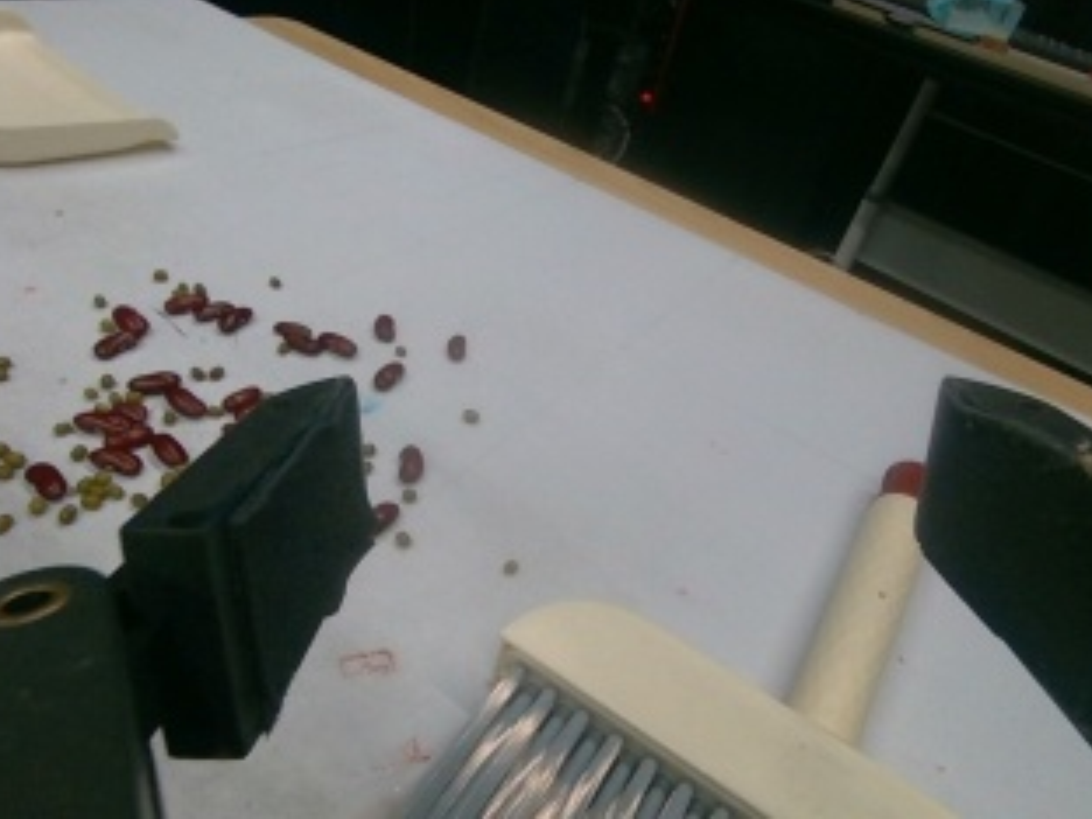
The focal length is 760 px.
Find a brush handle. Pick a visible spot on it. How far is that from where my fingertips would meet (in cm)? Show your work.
Where the fingertips would meet: at (643, 443), depth: about 11.2 cm
Brush handle: at (845, 663), depth: about 22.9 cm
Forward = object depth - fingertip depth = 22.9 - 11.2 = 11.7 cm
Right of the fingertips: about 7.0 cm
Down from the fingertips: about 7.3 cm
Straight-line distance = sqrt(forward^2 + right^2 + down^2) = sqrt(11.7^2 + 7.0^2 + 7.3^2) = 15.5 cm
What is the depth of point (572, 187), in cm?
49.4
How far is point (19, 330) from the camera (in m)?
0.269
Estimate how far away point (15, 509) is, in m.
0.212
